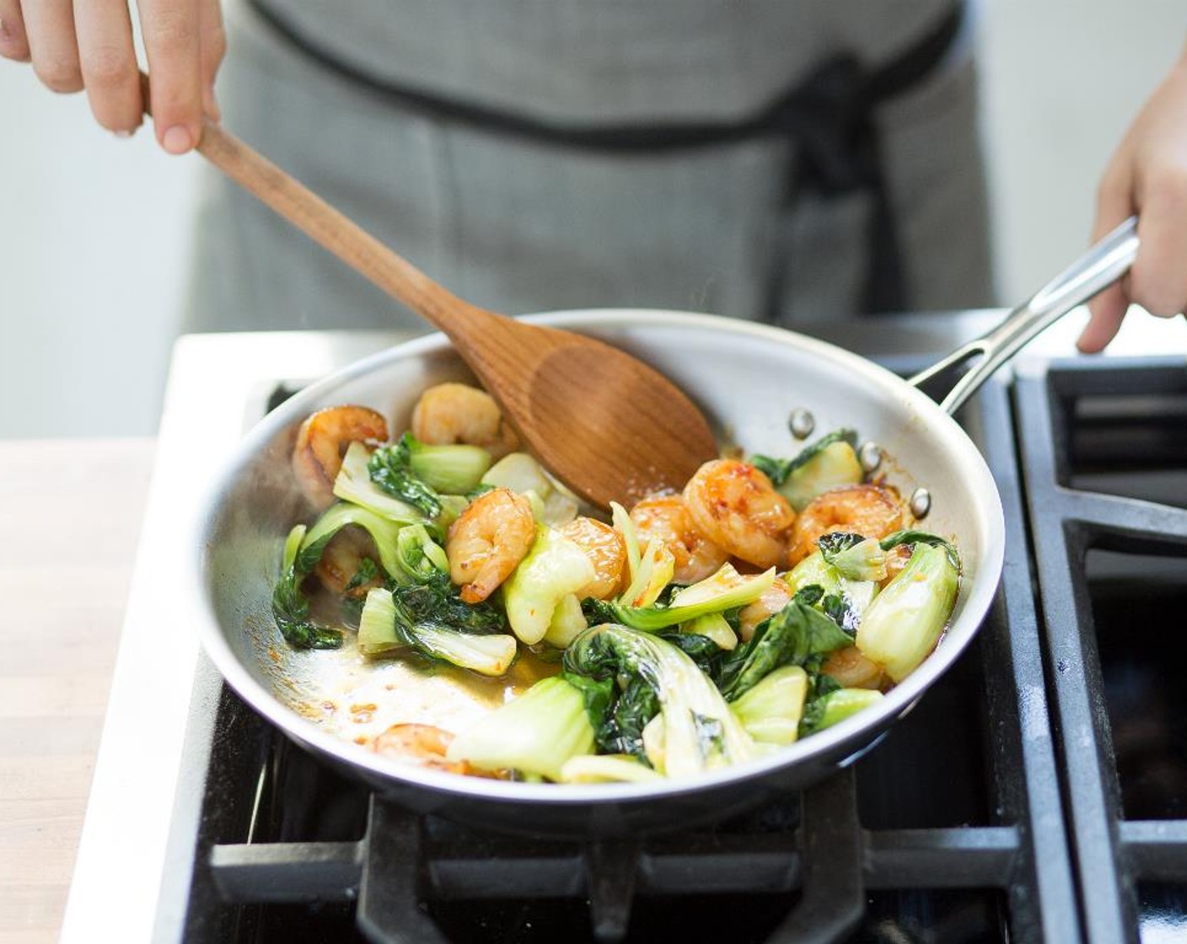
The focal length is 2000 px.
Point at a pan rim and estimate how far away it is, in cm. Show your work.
Position in the image: (593, 796)
Edges: (189, 612), (1002, 558)
Apparent size = sqrt((1002 - 189)^2 + (612 - 558)^2) = 815 px
Physical size: about 24.2 cm
Distance = focal length * physical size / apparent size = 2000 * 24.2 / 815 = 59.4 cm
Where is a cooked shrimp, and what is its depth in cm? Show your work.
Position in the image: (421, 747)
Edges: (377, 734), (494, 775)
Apparent size = sqrt((494 - 377)^2 + (775 - 734)^2) = 124 px
Physical size: about 3.7 cm
Distance = focal length * physical size / apparent size = 2000 * 3.7 / 124 = 59.7 cm
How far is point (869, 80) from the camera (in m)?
0.911
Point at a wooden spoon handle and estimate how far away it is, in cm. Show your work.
Position in the image: (330, 227)
Edges: (140, 82), (463, 327)
Apparent size = sqrt((463 - 140)^2 + (327 - 82)^2) = 405 px
Physical size: about 14.6 cm
Distance = focal length * physical size / apparent size = 2000 * 14.6 / 405 = 72.1 cm
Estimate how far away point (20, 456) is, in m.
0.776
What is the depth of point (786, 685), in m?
0.610
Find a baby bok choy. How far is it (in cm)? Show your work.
Position in the image: (687, 601)
Edges: (590, 620), (773, 582)
Apparent size = sqrt((773 - 590)^2 + (620 - 582)^2) = 187 px
Physical size: about 6.0 cm
Distance = focal length * physical size / apparent size = 2000 * 6.0 / 187 = 64.2 cm
